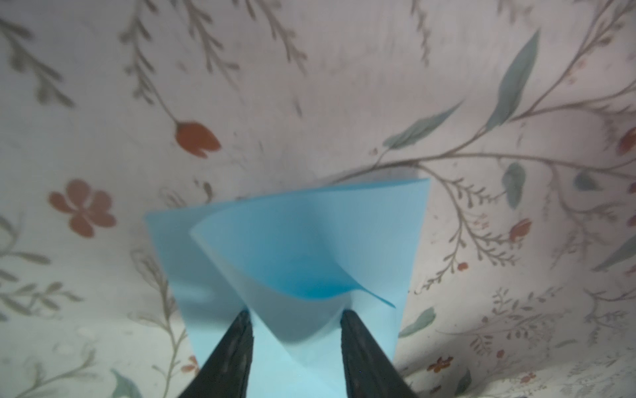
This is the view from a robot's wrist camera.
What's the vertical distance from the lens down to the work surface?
It's 0.069 m up.

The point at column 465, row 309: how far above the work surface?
Its height is 0.000 m.

